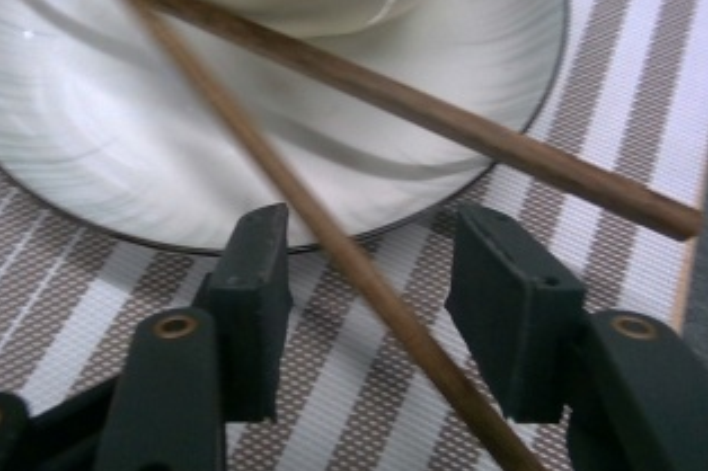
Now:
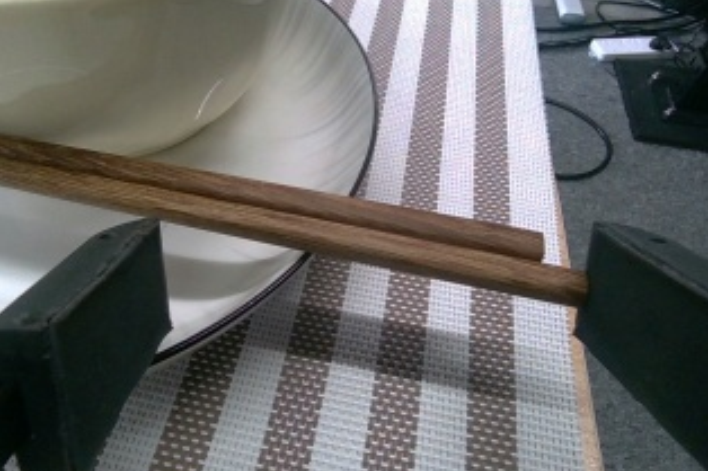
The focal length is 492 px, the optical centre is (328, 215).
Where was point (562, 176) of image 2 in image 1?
hidden
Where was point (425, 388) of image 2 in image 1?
hidden
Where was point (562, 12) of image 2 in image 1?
out of view
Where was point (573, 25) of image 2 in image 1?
out of view
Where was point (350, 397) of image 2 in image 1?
hidden
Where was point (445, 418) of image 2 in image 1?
hidden
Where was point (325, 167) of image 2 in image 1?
[492, 85]
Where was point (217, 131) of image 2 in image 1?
[394, 23]
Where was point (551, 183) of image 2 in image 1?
[704, 142]
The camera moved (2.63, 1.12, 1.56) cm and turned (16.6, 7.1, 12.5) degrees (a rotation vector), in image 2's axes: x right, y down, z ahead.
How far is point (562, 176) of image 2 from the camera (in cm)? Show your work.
Same point in image 1: hidden, so can't triangulate
Estimated depth ~ 101.0 cm
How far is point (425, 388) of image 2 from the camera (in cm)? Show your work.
Same point in image 1: hidden, so can't triangulate
Estimated depth ~ 11.7 cm
